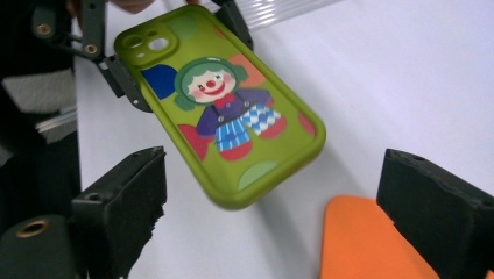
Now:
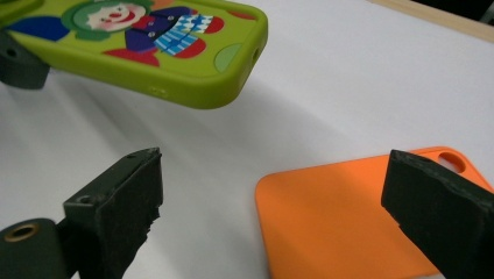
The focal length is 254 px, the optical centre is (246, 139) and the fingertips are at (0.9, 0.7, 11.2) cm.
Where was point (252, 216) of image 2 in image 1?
[317, 222]
